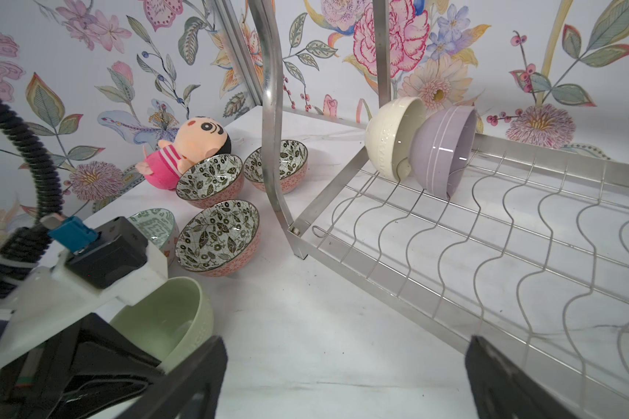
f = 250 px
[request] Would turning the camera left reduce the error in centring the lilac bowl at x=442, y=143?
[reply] No.
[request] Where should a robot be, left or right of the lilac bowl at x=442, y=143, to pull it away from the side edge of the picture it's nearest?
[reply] Left.
